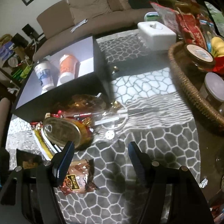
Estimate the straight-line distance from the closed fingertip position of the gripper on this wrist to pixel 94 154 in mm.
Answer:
124

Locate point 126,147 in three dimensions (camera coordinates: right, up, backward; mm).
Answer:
(33, -79, -225)

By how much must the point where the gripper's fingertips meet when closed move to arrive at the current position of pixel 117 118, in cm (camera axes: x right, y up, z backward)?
(2.3, 2.5, -11.4)

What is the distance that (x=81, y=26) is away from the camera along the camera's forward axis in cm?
83.6

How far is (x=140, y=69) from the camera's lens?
323 mm

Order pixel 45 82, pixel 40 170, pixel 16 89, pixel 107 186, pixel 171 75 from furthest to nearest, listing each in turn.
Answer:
pixel 16 89
pixel 45 82
pixel 171 75
pixel 107 186
pixel 40 170

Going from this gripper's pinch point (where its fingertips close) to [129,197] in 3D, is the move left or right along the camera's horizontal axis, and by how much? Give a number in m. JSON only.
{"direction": "right", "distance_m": 0.052}

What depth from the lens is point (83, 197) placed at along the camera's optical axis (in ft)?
0.611

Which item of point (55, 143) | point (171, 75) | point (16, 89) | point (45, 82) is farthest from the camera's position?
point (16, 89)

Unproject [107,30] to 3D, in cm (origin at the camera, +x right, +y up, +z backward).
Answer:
(-2.3, 79.4, -81.2)

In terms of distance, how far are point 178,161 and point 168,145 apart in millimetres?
44

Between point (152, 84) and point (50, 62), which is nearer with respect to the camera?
point (152, 84)

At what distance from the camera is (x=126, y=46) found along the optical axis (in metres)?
0.412

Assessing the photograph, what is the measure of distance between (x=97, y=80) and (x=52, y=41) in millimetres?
1307

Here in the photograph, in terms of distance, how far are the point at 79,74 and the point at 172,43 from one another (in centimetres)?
39.0

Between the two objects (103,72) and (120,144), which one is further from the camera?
(103,72)

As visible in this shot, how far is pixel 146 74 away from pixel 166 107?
0.128 metres

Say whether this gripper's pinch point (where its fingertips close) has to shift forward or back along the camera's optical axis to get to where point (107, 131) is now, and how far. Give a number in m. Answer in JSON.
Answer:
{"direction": "forward", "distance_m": 0.120}

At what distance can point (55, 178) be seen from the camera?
60 mm

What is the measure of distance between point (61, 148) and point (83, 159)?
8.6 centimetres

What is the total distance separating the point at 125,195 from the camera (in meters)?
0.163

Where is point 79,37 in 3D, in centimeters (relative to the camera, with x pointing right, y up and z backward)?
(-30.4, 76.4, -84.0)

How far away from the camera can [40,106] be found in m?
0.243

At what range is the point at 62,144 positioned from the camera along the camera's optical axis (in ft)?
0.759

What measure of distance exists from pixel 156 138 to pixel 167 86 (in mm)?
151

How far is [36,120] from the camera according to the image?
30.5 centimetres

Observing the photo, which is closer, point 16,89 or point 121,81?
point 121,81
